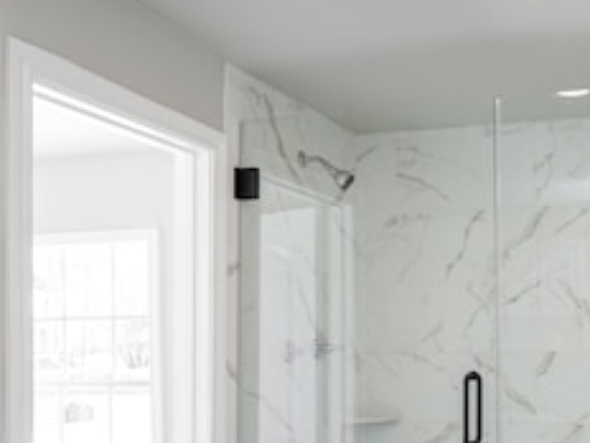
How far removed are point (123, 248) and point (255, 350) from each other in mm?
1416

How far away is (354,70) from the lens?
2.89m

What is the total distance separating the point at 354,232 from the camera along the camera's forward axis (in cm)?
318

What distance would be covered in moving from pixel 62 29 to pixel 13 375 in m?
0.88

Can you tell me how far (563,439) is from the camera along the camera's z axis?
2426 millimetres

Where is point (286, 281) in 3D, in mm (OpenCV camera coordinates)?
(-16, 231, 2924)

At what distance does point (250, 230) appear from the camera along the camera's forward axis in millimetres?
2848

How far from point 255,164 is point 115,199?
134 cm

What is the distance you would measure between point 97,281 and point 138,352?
0.41m

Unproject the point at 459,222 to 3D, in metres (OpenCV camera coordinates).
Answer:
(0.63, 0.00, 2.87)

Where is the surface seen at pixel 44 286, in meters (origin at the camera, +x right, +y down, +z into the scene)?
(-1.18, 0.36, 4.19)

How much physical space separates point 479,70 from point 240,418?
4.98ft

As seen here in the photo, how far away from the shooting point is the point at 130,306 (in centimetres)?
396

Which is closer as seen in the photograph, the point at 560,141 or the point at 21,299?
the point at 21,299

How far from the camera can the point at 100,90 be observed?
2.30 meters

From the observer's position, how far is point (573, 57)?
8.48 ft

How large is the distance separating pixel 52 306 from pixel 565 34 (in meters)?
2.88

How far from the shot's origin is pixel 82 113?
2314 millimetres

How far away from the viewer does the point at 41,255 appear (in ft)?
13.9
